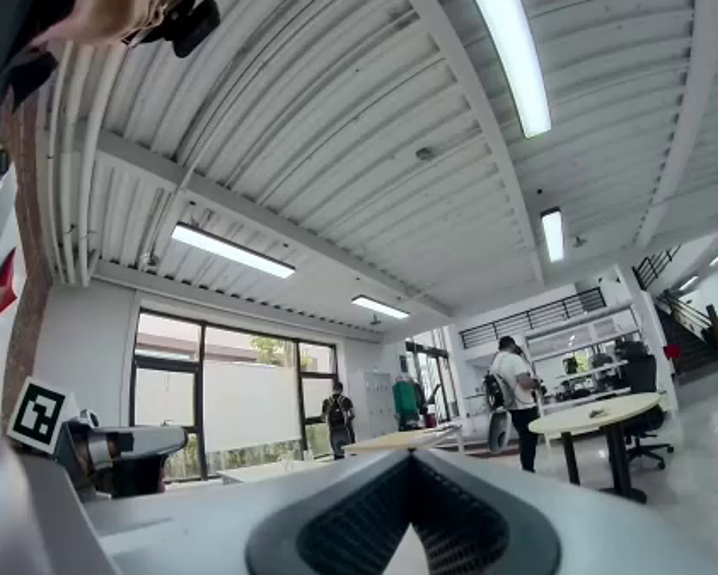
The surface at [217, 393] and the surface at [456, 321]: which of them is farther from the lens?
My answer is the surface at [456, 321].
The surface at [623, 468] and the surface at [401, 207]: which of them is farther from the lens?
My answer is the surface at [401, 207].
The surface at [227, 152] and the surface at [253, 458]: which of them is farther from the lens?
My answer is the surface at [253, 458].
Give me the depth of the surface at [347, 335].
About 521 cm.
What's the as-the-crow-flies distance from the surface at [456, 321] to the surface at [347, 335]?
About 223 cm apart.
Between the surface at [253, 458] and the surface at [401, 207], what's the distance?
They're about 388 cm apart.
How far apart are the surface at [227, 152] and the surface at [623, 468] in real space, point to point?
They're about 348 cm apart.
